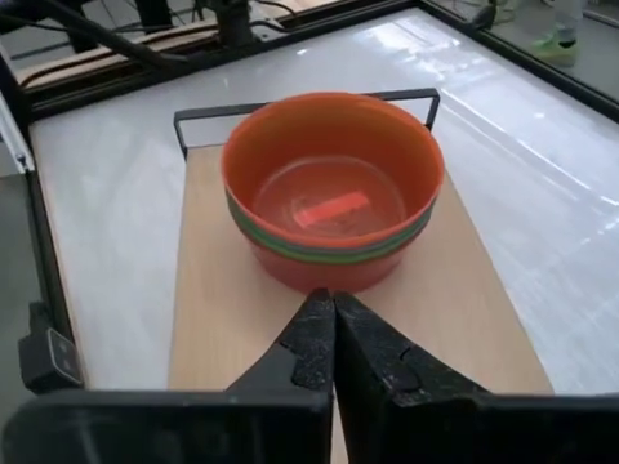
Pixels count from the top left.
the spot at pixel [61, 172] observed depth = 0.57 m
the spot at pixel [557, 316]/the spot at pixel [338, 271] closer to camera = the spot at pixel [338, 271]
camera-to-spot at pixel [480, 290] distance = 0.26 m
